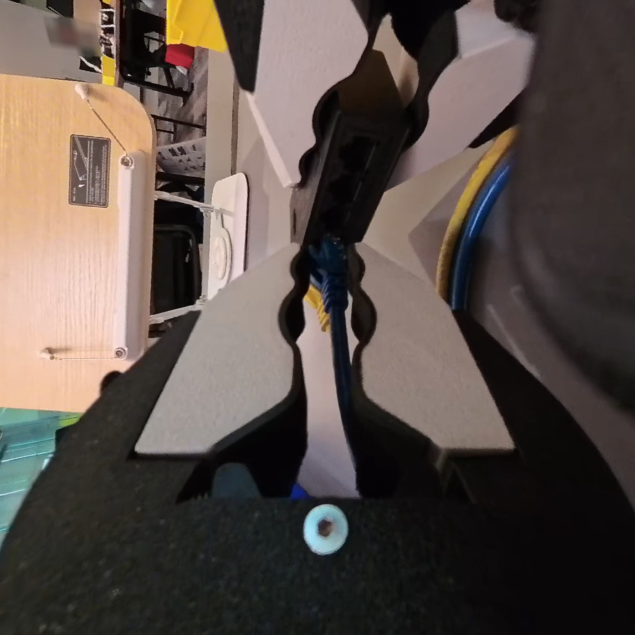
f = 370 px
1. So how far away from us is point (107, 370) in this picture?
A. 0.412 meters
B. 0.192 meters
A
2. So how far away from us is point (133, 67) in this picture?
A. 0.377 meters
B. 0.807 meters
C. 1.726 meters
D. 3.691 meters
D
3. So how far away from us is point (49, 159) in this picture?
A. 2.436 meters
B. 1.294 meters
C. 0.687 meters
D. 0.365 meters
D
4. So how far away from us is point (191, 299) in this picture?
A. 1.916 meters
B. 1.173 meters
A
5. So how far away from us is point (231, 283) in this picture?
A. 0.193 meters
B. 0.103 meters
B
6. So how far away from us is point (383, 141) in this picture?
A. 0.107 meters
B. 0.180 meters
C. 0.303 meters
A
